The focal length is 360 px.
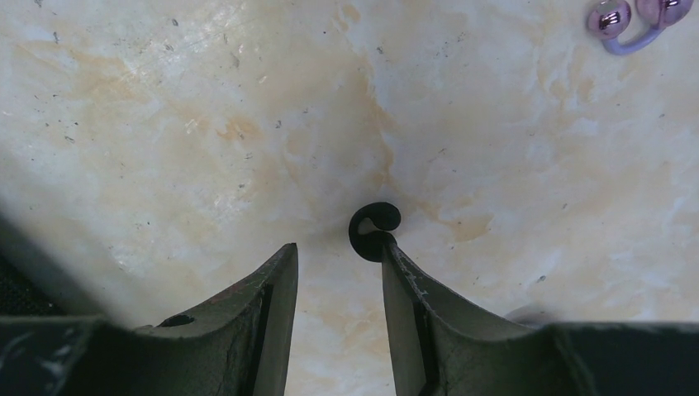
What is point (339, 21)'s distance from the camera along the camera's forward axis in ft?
0.412

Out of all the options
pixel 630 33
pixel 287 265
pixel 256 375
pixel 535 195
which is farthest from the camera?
pixel 535 195

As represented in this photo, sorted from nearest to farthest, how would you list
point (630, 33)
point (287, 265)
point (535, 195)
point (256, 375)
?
1. point (256, 375)
2. point (287, 265)
3. point (630, 33)
4. point (535, 195)

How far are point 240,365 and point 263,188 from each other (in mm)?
95

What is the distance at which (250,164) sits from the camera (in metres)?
0.145

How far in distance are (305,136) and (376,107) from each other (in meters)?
0.030

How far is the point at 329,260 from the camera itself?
171mm

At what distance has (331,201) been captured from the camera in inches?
6.17

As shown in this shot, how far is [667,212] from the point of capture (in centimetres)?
18.0

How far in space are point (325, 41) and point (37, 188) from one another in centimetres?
12.7

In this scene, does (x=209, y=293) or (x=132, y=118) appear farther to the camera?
(x=209, y=293)

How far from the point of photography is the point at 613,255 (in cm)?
18.9

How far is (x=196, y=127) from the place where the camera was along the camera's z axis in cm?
13.7

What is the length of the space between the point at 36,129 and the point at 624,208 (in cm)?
25.8

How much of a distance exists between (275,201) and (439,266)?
0.087 metres

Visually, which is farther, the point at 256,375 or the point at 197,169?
the point at 197,169

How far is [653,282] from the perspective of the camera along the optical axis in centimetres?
20.2

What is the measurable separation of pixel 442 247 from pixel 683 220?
0.129m

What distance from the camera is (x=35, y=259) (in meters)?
0.154

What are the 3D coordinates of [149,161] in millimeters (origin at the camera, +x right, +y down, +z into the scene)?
(-79, -14, 140)

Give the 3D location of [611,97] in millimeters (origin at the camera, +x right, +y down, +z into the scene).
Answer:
(110, -42, 149)

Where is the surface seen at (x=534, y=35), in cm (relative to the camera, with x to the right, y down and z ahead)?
(7.0, -6.1, 13.5)
